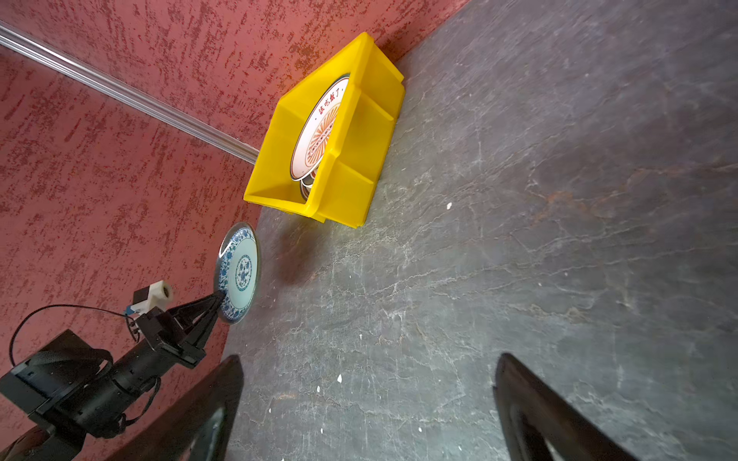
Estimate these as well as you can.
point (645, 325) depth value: 15.2 cm
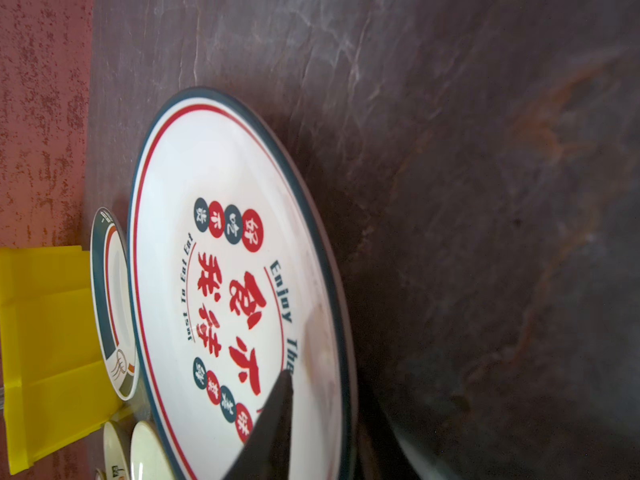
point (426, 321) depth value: 7.9 cm
